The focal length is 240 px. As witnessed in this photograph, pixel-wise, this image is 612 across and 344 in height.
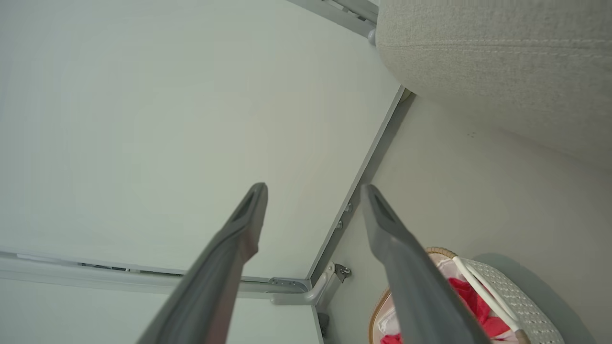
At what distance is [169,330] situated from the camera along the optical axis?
0.054 meters

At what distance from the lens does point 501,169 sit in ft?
1.557

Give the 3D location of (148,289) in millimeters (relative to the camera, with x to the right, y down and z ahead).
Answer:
(-564, 362, 823)

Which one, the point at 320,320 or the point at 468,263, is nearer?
the point at 468,263

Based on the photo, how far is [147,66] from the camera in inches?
22.65

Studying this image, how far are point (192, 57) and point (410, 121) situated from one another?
2.186 feet

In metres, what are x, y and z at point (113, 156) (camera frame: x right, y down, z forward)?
(-0.552, -0.090, 0.657)

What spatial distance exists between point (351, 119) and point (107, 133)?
700 millimetres

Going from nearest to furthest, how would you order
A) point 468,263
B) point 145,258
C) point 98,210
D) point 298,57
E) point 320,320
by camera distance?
1. point 468,263
2. point 298,57
3. point 98,210
4. point 145,258
5. point 320,320

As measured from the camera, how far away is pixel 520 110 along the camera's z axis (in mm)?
213

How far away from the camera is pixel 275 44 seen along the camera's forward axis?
0.613 metres

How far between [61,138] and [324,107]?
72.9 cm

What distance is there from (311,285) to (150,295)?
0.678 metres

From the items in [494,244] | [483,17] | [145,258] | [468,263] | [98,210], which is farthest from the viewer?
[145,258]

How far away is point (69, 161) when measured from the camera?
63.3 cm

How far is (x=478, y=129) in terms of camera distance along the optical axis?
0.538 m

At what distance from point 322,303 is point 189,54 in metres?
1.049

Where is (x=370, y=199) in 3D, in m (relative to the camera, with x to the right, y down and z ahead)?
(0.026, 0.004, 0.094)

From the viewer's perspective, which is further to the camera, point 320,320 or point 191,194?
point 320,320

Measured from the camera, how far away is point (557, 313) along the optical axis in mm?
344

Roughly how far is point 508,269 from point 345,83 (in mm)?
596

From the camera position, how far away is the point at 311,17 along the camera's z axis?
595 millimetres

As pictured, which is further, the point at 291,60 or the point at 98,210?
the point at 98,210
